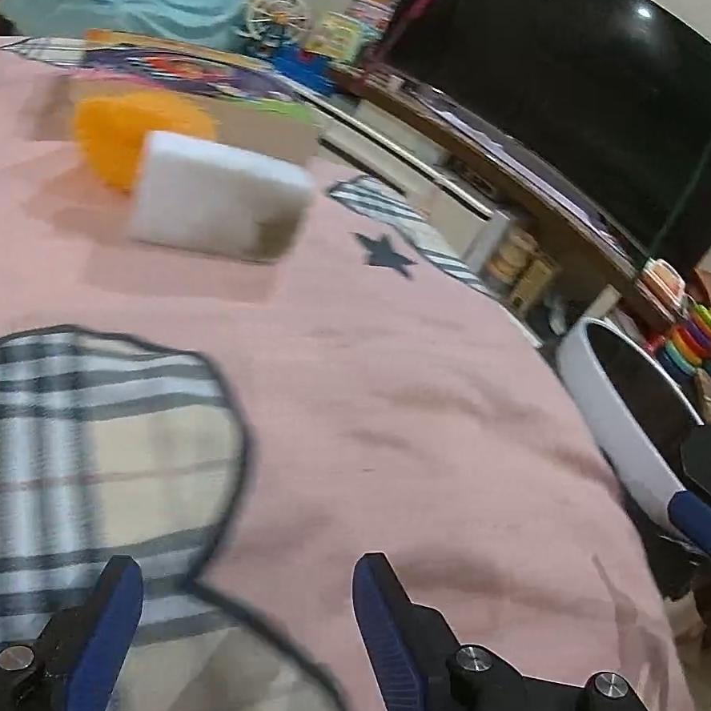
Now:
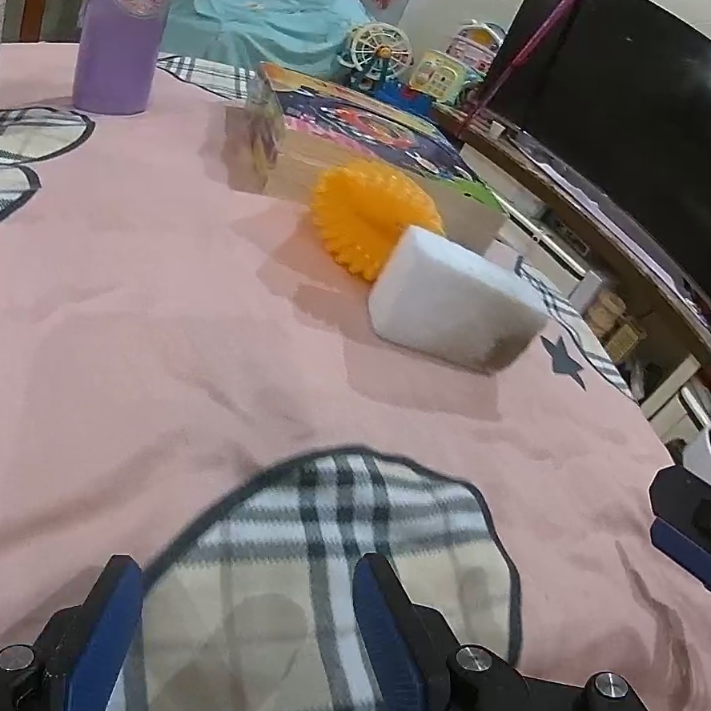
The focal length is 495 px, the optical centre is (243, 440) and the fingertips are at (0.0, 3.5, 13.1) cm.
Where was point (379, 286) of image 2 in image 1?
[135, 194]
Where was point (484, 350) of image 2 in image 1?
[249, 237]
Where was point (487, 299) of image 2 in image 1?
[231, 181]
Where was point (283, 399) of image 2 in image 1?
[6, 297]
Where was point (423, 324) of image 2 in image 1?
[175, 219]
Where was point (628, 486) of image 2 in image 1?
[456, 368]
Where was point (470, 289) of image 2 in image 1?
[210, 174]
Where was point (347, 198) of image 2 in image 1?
[100, 123]
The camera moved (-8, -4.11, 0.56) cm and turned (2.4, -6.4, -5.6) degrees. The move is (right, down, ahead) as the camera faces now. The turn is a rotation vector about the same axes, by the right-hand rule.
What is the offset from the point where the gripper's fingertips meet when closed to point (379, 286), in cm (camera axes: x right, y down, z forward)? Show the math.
In image 1: (135, 194)
Lens distortion: too large to triangulate
Depth ≈ 21.3 cm
Right of the camera ≈ 6.3 cm
Down from the camera ≈ -7.0 cm
Offset = (right, down, depth) - fingertips = (6.3, -7.0, 21.3) - (0.0, 3.5, 13.1) = (6.3, -10.5, 8.2) cm
Would the fingertips close on that exact spot? no
